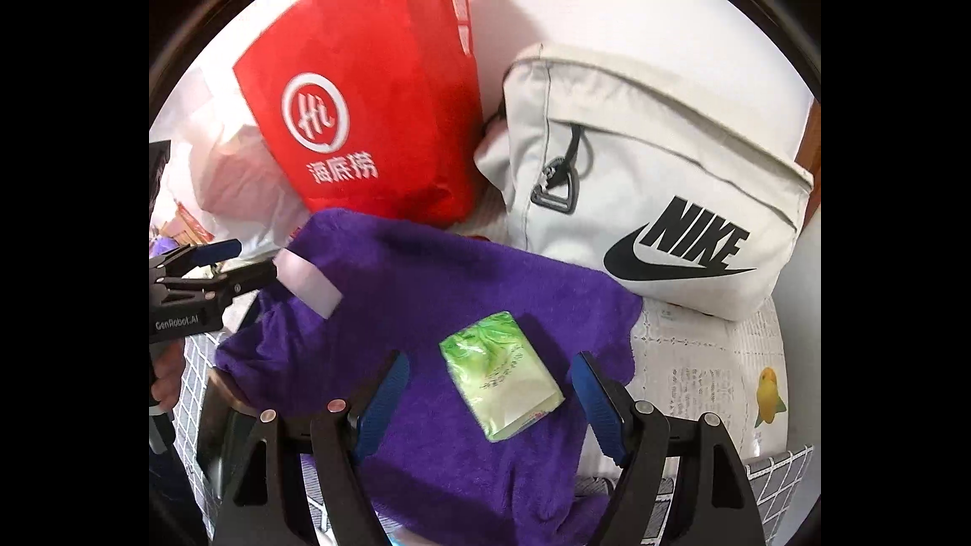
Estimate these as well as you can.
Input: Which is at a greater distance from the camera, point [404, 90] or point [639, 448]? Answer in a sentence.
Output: As for point [404, 90] and point [639, 448], the farther away is point [404, 90].
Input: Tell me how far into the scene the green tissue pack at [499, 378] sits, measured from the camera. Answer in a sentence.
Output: Seen from the camera, the green tissue pack at [499, 378] lies at a depth of 150 millimetres.
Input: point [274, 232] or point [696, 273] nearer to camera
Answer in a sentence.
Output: Of point [274, 232] and point [696, 273], the camera is closer to point [696, 273].
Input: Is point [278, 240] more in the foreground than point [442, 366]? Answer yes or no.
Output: no
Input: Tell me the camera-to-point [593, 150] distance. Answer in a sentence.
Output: Looking through the camera, point [593, 150] is about 144 millimetres away.
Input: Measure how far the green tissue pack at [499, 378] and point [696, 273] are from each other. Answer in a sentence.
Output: The green tissue pack at [499, 378] and point [696, 273] sit about 165 millimetres from each other.
